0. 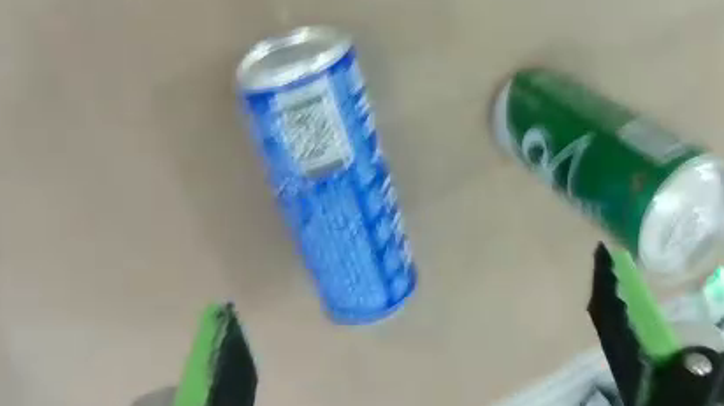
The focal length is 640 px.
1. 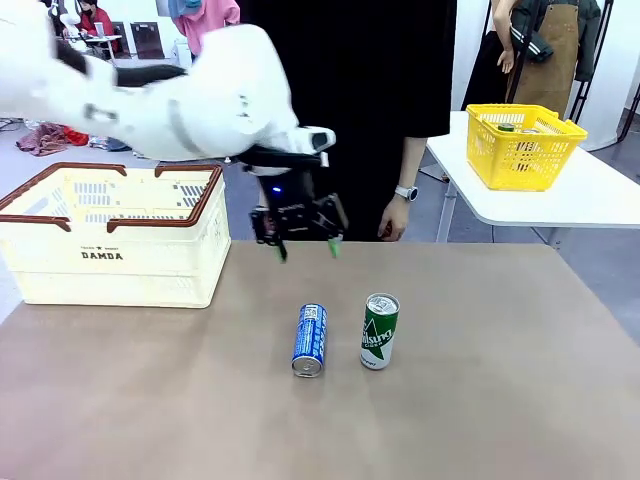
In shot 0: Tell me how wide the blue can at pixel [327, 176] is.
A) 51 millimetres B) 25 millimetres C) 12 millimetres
A
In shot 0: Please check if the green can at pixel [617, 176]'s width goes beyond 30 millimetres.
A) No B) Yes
B
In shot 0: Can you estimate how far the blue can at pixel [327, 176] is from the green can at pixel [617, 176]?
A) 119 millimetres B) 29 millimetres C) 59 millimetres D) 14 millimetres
A
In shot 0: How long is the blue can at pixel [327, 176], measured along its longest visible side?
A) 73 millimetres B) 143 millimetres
B
